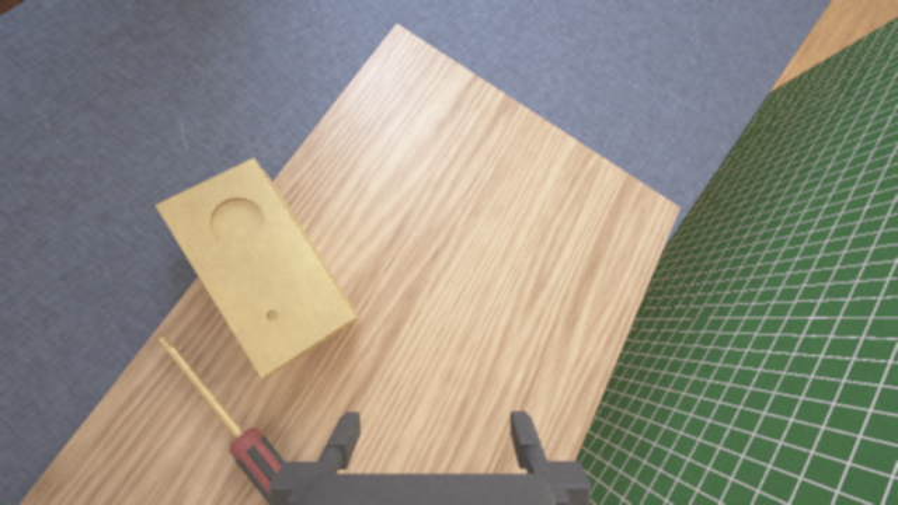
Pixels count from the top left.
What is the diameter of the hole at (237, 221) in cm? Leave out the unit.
3
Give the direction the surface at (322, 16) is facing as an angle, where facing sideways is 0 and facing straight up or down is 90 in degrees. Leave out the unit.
90
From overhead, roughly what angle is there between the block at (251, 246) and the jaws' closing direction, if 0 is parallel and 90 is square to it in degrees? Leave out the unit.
56
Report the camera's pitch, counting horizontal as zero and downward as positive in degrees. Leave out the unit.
75
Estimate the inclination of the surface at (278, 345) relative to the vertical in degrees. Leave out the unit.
90
